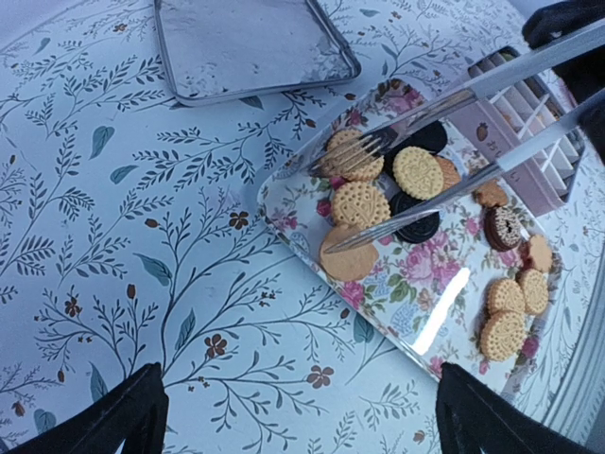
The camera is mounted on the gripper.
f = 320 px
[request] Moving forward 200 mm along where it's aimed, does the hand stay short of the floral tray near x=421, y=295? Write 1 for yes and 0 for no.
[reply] 0
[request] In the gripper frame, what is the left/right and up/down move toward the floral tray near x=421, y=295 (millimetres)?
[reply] Right 97 mm, then down 70 mm.
